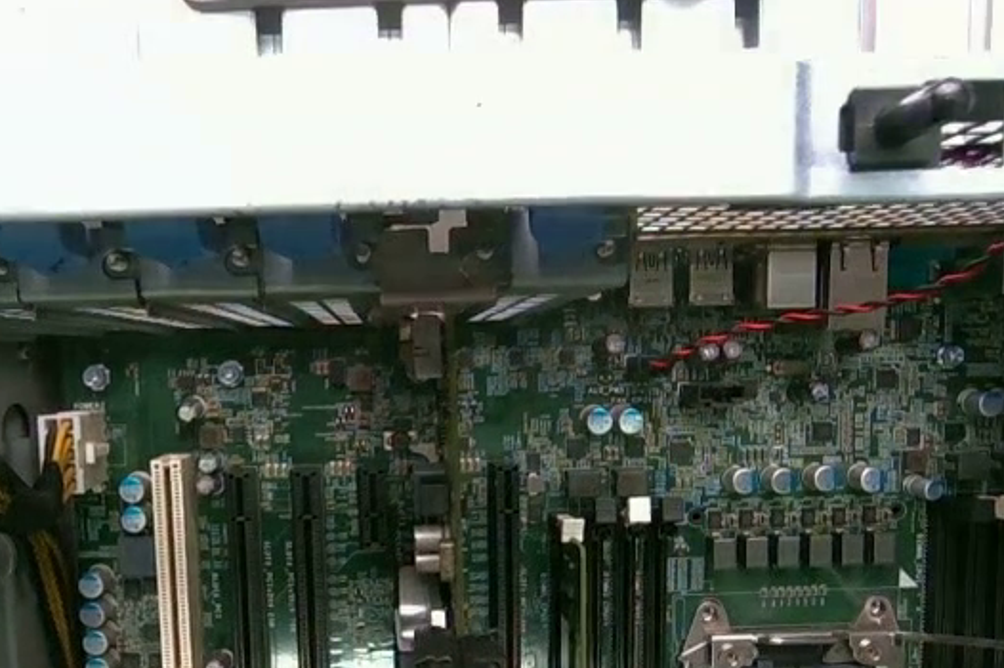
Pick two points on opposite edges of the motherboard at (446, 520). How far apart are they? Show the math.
Actual size ≈ 27.6 cm
Opposite edges: (79, 517), (928, 524)
Size in the image = sqrt((928 - 79)^2 + (524 - 517)^2) = 849 px
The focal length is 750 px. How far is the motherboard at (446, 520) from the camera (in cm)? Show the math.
Depth = focal length * actual size / size in the image = 750 * 27.6 / 849 = 24.4 cm
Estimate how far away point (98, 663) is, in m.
0.234
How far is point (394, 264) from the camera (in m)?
0.126
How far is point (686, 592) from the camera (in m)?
0.244
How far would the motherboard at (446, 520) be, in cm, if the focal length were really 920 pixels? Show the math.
Depth = focal length * actual size / size in the image = 920 * 27.6 / 849 = 29.9 cm
